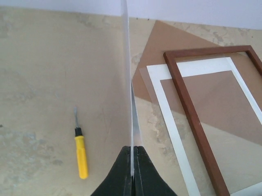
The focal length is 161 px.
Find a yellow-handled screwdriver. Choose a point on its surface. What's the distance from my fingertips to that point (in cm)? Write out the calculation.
Where the fingertips would meet: at (133, 154), depth ~ 9.5 cm
Yellow-handled screwdriver: at (81, 157), depth ~ 31.1 cm
Ahead = object depth - fingertip depth = 31.1 - 9.5 = 21.6 cm
Right of the fingertips ~ -10.0 cm
Down from the fingertips ~ 8.1 cm
Straight-line distance = sqrt(ahead**2 + right**2 + down**2) = sqrt(21.6**2 + (-10.0)**2 + 8.1**2) = 25.1 cm
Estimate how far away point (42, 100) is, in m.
0.358
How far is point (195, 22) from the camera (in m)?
0.566
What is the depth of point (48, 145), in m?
0.324
